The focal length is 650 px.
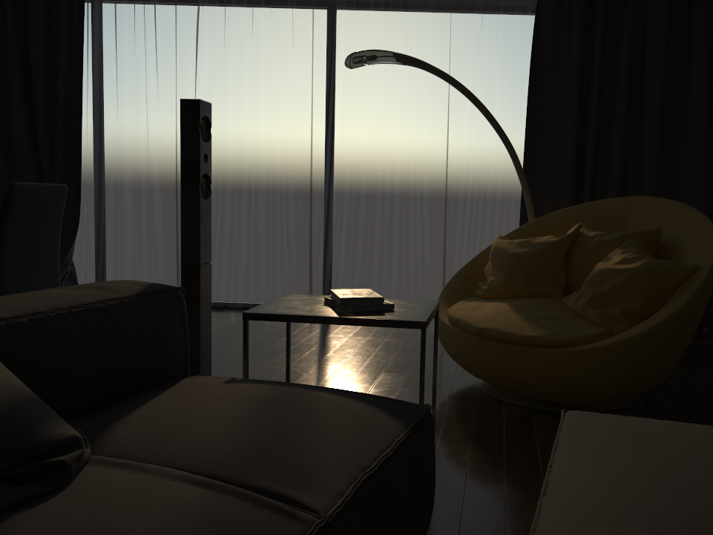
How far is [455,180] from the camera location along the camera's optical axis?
524 centimetres

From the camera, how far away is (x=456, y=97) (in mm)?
5132

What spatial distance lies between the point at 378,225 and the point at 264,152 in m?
1.09

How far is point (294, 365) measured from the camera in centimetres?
372

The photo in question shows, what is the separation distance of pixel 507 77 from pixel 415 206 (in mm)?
1266

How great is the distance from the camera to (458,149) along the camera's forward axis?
17.1 feet

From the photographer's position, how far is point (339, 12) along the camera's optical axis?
5175mm

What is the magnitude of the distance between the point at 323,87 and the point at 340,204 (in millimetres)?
944

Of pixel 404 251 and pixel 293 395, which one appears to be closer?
pixel 293 395

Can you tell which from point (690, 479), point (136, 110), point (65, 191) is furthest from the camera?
point (136, 110)

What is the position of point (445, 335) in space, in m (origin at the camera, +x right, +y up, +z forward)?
(0.45, -0.35, 3.29)

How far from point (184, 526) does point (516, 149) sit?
4572mm

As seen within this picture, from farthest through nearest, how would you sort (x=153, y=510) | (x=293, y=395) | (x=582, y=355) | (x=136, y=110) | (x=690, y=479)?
1. (x=136, y=110)
2. (x=582, y=355)
3. (x=293, y=395)
4. (x=690, y=479)
5. (x=153, y=510)

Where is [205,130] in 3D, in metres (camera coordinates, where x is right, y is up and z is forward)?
(-0.54, 0.49, 2.43)

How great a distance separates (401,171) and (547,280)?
89.1 inches

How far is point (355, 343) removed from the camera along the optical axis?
4.30 m

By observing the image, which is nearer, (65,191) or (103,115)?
(65,191)

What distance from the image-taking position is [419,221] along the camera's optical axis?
526 centimetres

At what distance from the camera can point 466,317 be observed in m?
3.14

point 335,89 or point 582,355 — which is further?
point 335,89

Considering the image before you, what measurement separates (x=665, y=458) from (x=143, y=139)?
5.03 m

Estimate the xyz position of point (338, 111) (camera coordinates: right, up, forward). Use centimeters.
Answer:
(-14, 125, 525)

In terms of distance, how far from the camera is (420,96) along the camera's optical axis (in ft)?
16.9
